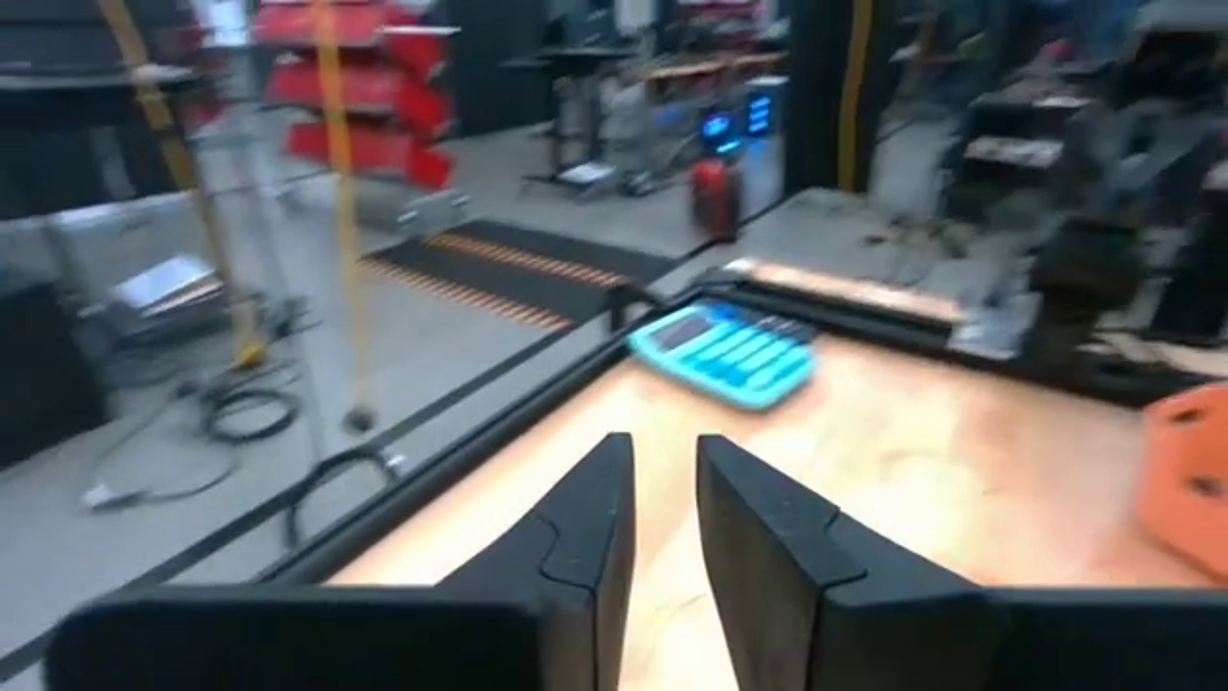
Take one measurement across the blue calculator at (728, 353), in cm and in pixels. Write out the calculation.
True span ≈ 17.4 cm
Opposite edges: (636, 330), (812, 375)
Span in pixels = √((812 − 636)² + (375 − 330)²) = 182 px
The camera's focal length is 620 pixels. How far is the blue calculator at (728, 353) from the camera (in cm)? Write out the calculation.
Depth = focal length × true span / span in pixels = 620 × 17.4 / 182 = 59.3 cm
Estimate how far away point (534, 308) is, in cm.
277.4
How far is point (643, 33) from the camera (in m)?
4.550
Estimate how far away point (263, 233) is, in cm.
353.8
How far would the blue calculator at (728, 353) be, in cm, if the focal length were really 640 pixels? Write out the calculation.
Depth = focal length × true span / span in pixels = 640 × 17.4 / 182 = 61.2 cm
